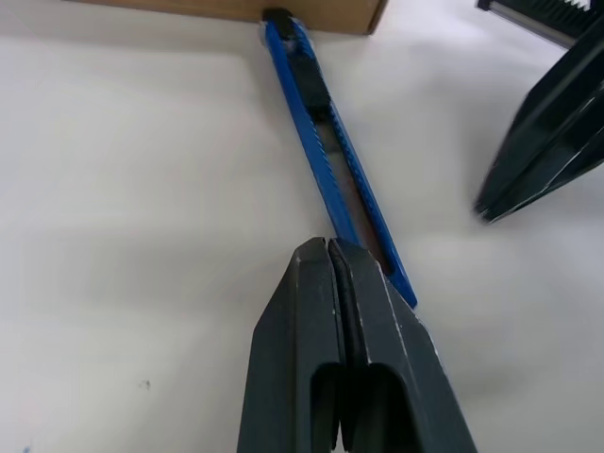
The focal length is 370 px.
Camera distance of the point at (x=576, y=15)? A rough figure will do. 128 mm
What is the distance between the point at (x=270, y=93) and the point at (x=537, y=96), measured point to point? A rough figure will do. 86 mm
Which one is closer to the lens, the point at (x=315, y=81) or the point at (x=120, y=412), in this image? The point at (x=120, y=412)
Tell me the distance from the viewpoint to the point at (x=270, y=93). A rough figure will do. 130 mm
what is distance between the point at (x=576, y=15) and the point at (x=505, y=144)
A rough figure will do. 56 mm
